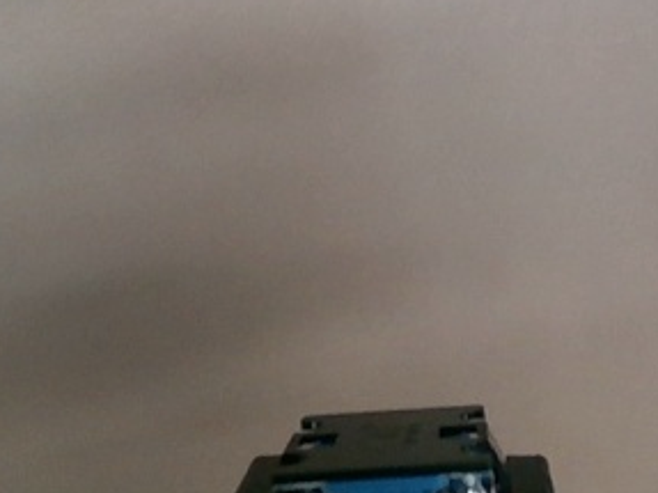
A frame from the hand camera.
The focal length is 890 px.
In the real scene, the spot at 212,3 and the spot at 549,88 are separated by 153 mm, point to point.
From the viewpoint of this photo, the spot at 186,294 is 430 mm away.
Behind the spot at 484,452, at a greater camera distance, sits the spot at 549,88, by 244 mm.
